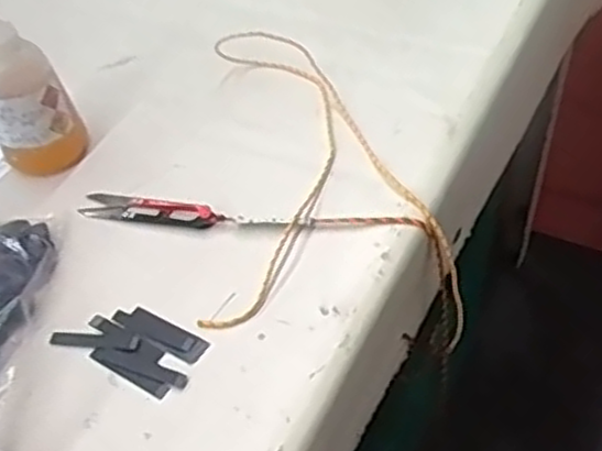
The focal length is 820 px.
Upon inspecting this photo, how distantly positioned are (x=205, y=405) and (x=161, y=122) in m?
0.287

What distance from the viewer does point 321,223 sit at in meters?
0.590

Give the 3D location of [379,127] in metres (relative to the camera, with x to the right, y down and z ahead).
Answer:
(0.062, -0.079, 0.649)

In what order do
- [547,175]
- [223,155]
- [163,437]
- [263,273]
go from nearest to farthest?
[163,437]
[263,273]
[223,155]
[547,175]

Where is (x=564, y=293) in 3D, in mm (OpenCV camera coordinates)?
(465, 120, 1431)

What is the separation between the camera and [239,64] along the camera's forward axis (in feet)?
2.340

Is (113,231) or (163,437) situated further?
(113,231)

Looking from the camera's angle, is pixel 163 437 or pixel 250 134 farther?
pixel 250 134

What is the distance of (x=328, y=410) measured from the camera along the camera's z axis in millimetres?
498

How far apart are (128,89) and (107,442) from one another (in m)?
0.342

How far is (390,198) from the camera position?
59.5 centimetres

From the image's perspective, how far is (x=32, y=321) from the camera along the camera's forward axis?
1.835 ft

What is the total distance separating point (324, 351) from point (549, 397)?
0.988 m

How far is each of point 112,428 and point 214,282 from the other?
11.7cm

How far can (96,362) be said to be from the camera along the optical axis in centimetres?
53.6

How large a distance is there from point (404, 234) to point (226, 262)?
5.01 inches

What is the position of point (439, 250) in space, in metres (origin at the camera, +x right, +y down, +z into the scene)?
(0.102, 0.018, 0.598)

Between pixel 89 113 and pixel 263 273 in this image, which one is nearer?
pixel 263 273

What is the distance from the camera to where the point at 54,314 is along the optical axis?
56.5 cm

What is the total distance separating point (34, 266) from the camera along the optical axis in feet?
1.856

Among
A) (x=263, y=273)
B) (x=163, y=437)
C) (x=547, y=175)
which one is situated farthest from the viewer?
(x=547, y=175)

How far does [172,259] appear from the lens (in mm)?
588

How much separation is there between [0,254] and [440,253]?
311 millimetres
